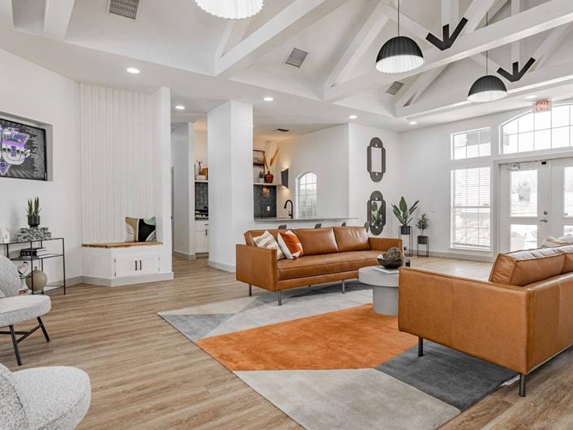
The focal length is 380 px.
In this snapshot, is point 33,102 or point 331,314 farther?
point 33,102

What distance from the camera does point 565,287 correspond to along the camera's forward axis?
91.5 inches

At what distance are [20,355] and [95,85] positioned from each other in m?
4.26

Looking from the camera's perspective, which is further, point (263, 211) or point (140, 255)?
point (263, 211)

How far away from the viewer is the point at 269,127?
915cm

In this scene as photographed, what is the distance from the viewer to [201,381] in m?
2.55

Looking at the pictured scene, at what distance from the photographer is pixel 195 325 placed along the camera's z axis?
146 inches

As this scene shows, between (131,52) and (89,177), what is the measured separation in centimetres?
210

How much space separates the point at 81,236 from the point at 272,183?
579cm

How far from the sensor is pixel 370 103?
24.5 ft

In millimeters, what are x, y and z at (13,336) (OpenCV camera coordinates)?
(-2018, 899, 2943)

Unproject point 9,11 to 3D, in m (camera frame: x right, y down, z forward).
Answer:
(-2.64, -1.94, 3.80)

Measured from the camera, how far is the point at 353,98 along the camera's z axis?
716 centimetres

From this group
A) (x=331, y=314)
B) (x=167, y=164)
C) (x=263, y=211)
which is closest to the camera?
(x=331, y=314)

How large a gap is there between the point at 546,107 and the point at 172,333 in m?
6.91

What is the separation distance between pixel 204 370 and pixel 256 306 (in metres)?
1.64

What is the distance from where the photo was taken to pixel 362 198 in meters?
8.60

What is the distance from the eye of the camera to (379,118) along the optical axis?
799 centimetres

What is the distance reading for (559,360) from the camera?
8.80 ft

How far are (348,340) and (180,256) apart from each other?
6422mm

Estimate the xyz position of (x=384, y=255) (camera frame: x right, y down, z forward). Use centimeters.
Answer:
(104, 43, 391)

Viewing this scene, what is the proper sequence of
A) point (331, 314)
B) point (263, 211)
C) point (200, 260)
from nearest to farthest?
point (331, 314), point (200, 260), point (263, 211)

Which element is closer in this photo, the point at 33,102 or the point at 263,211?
the point at 33,102
